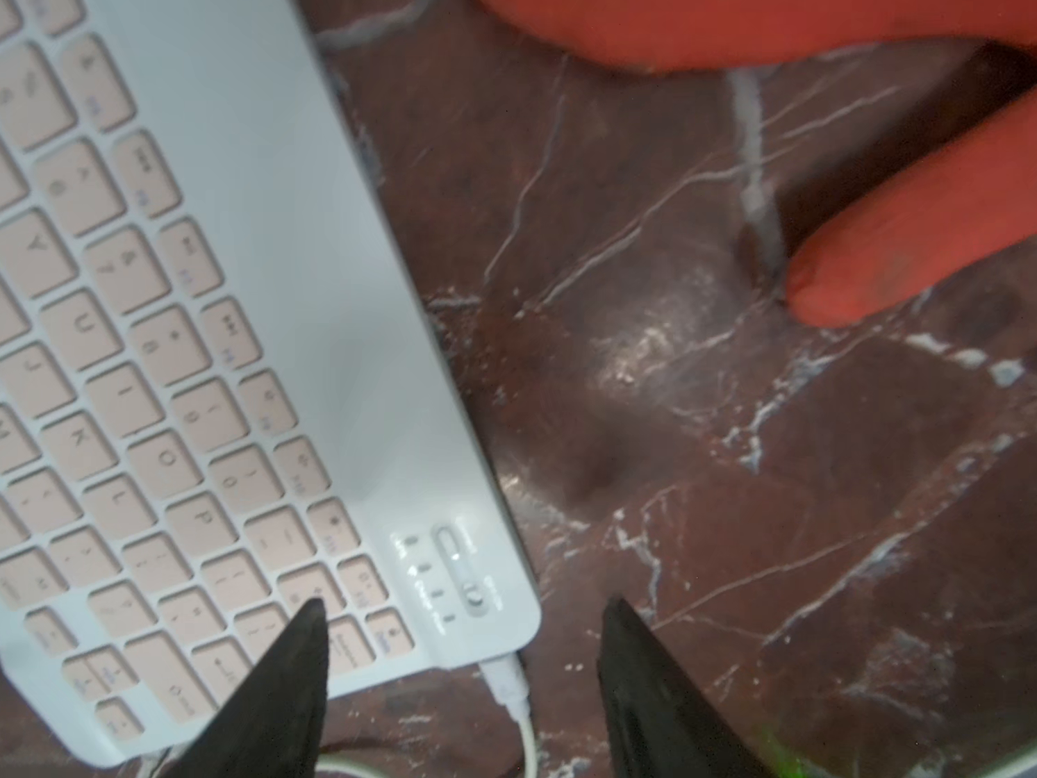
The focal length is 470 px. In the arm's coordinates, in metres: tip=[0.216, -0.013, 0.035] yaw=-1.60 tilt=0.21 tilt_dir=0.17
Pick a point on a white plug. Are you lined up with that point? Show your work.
White plug: pixel (502, 679)
Going straight down, the gripper lands at: (468, 541)
Error right in the picture ~ 0.009 m
Error up in the picture ~ -0.044 m
Picture right, in the arm's axes = (cos(yaw), sin(yaw)) = (cos(-1.60), sin(-1.60)) = (-0.029, -1.000)
Picture up, in the arm's axes = (-sin(yaw), cos(yaw)) = (1.000, -0.029)
Move = error right * picture right + error up * picture up = 0.009 * (-0.029, -1.000) + (-0.044) * (1.000, -0.029) = (-0.044, -0.008) m
Target = tip + move = (0.216, -0.013) + (-0.044, -0.008) = (0.172, -0.021) m
Length of the move = sqrt((-0.044)**2 + (-0.008)**2) = 0.045 m
Lined up (within 0.02 m)? 0.045 >= 0.02, so no
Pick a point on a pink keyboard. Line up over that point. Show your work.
Pink keyboard: pixel (95, 305)
Going straight down, the gripper lands at: (468, 541)
Error right in the picture ~ -0.083 m
Error up in the picture ~ 0.056 m
Picture right, in the arm's axes = (cos(yaw), sin(yaw)) = (cos(-1.60), sin(-1.60)) = (-0.029, -1.000)
Picture up, in the arm's axes = (-sin(yaw), cos(yaw)) = (1.000, -0.029)
Move = error right * picture right + error up * picture up = -0.083 * (-0.029, -1.000) + 0.056 * (1.000, -0.029) = (0.058, 0.081) m
Target = tip + move = (0.216, -0.013) + (0.058, 0.081) = (0.274, 0.068) m
Length of the move = sqrt(0.058**2 + 0.081**2) = 0.100 m
Lined up before the move (within 0.02 m)? 0.100 >= 0.02, so no
